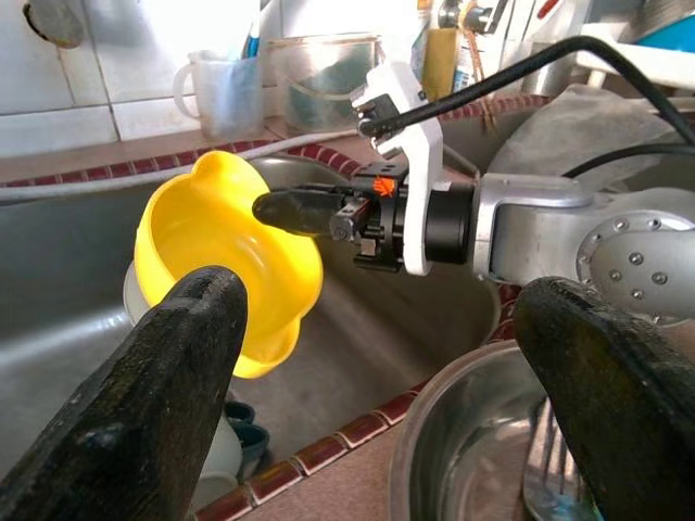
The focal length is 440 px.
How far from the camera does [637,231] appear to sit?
186 millimetres

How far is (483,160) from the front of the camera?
0.661 m

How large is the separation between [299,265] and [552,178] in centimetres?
15.8

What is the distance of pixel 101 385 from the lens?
0.060m

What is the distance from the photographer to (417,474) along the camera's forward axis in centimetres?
13.9

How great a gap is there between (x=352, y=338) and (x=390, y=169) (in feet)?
0.739

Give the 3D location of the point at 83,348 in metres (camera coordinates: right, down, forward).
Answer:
(-0.250, 0.086, 0.409)

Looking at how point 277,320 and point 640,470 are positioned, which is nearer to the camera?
point 640,470

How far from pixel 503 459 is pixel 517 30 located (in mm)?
629

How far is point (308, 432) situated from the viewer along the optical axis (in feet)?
1.156

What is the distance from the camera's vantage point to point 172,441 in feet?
0.213

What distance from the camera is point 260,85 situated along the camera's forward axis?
0.443 m

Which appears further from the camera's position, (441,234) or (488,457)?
(441,234)

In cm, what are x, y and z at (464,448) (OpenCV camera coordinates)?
(4.3, 7.2, 16.3)

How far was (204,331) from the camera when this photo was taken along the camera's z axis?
7.7cm

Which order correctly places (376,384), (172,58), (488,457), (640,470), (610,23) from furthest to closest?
(610,23) > (172,58) > (376,384) > (488,457) > (640,470)

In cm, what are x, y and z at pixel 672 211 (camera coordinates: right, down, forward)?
(13.5, -1.9, 18.1)

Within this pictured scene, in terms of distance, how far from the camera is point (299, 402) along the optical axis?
383mm

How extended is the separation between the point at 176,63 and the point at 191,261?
0.272 m

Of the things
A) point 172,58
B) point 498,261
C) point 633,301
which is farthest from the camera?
point 172,58

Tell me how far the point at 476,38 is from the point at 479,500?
0.596 metres

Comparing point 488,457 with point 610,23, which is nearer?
point 488,457

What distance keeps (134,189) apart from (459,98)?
1.017 ft
